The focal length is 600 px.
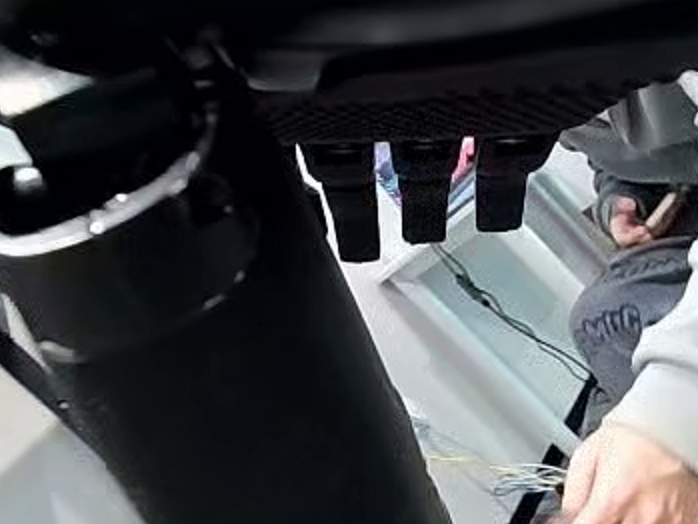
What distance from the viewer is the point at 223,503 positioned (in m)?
0.07

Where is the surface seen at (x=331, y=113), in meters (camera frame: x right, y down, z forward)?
(-0.002, -0.018, 0.075)

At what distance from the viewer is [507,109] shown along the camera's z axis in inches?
3.01

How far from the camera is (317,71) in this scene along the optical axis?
2.56 inches

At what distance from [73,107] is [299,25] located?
0.88 inches

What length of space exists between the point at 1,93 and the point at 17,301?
20mm

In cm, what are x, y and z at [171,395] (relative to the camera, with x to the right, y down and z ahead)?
(-1.9, 1.5, 6.6)

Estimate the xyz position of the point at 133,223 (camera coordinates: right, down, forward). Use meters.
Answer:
(-0.020, -0.004, 0.058)

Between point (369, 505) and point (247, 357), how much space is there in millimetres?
28

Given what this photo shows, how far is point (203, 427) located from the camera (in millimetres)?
68

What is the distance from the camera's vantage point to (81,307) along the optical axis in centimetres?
6.1

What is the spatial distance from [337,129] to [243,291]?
2.6 centimetres

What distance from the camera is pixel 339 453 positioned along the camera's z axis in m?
0.07

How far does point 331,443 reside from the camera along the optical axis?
0.07 m

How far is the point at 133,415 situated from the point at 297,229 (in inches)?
1.09

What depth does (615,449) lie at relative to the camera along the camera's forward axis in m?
0.38

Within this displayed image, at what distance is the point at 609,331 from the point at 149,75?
0.71 meters

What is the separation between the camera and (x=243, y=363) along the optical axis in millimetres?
67
